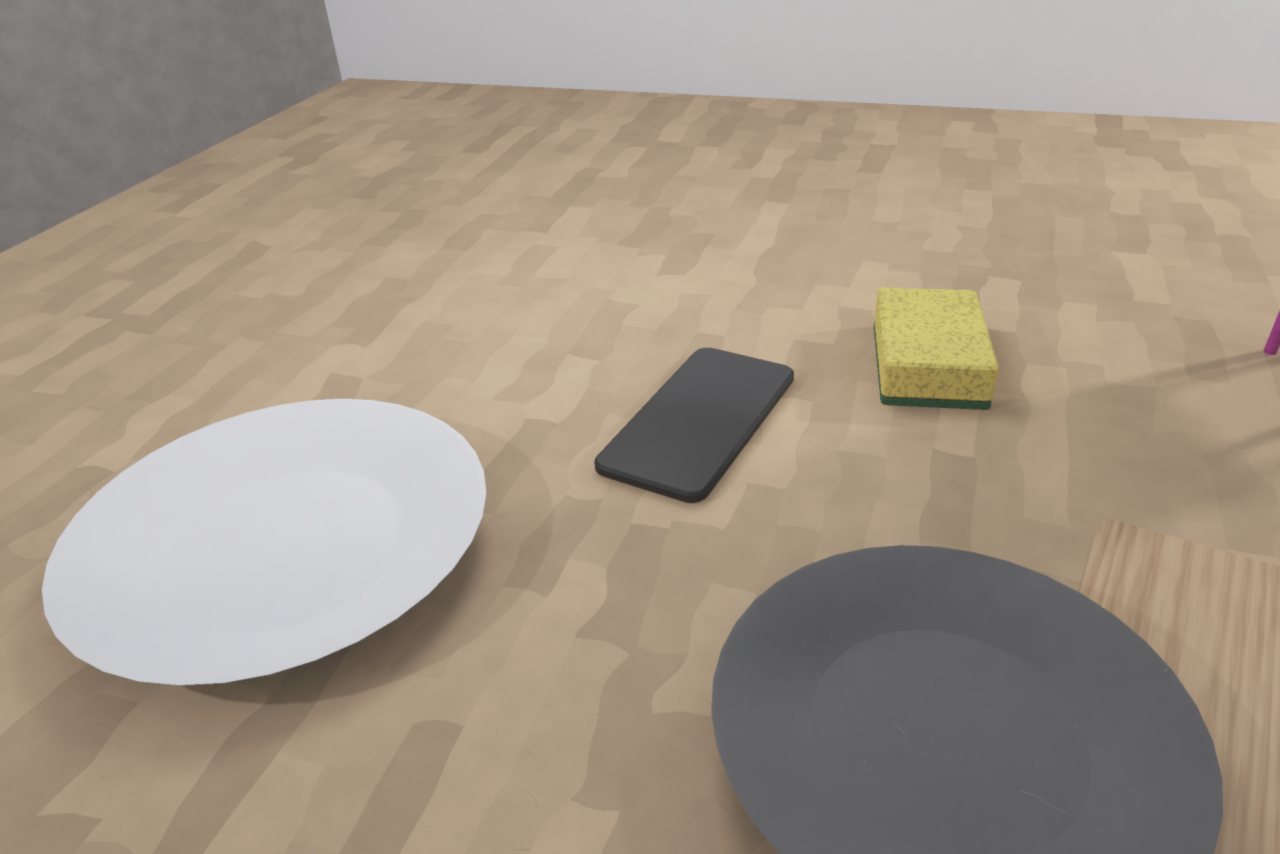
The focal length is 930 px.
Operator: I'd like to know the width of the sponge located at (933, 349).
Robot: 2.9 inches.
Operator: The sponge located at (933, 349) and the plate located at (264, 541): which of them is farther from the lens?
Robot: The sponge.
